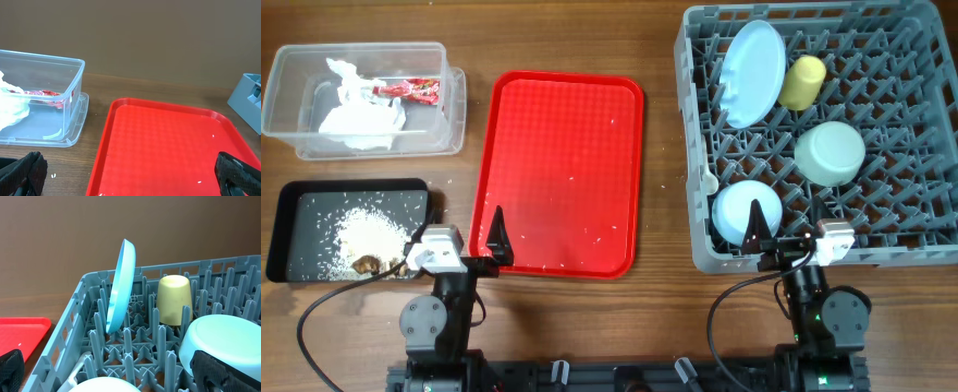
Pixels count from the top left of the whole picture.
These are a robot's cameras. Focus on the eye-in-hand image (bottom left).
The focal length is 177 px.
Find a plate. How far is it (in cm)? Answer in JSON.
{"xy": [121, 288], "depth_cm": 25.5}
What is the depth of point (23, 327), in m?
0.469
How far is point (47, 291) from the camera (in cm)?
63.3
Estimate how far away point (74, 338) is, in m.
0.306
